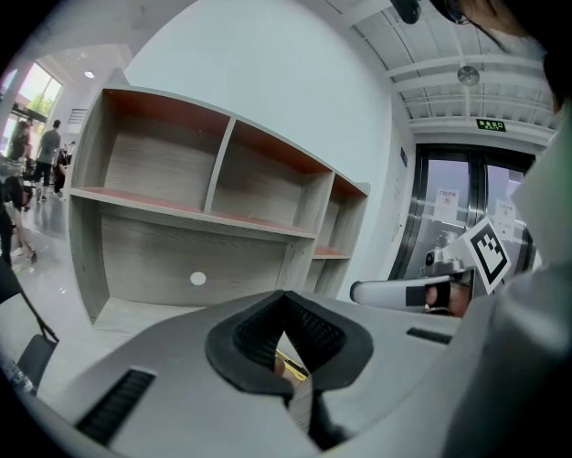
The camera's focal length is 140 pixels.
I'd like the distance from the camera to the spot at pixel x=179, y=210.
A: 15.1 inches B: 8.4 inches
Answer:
B
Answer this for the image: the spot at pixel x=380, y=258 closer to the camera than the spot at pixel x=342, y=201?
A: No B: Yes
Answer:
A
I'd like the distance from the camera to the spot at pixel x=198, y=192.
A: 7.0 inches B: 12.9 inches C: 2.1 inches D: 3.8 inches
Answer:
B
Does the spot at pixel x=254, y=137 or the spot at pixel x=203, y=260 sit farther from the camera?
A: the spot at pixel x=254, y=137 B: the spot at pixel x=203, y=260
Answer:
B
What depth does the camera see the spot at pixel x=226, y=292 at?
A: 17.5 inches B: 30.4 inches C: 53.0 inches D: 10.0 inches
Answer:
A
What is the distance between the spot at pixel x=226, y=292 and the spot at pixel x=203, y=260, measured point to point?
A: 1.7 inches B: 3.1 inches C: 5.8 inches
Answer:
C
